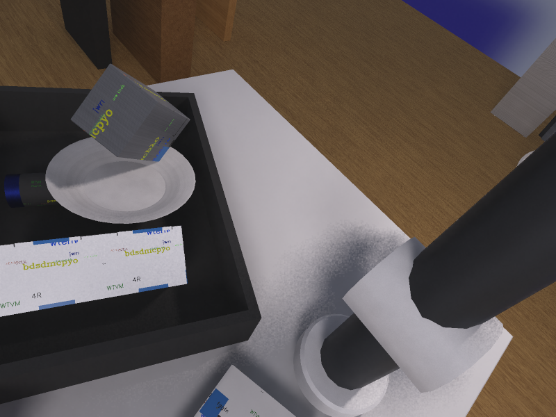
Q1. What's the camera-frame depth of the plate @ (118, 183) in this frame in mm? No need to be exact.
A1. About 464 mm.

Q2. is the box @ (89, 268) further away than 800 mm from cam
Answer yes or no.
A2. No.

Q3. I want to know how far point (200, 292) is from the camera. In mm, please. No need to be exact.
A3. About 451 mm.

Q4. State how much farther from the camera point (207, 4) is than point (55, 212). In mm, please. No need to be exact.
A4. About 1968 mm.

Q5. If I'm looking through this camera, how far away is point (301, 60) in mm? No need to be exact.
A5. About 2597 mm.

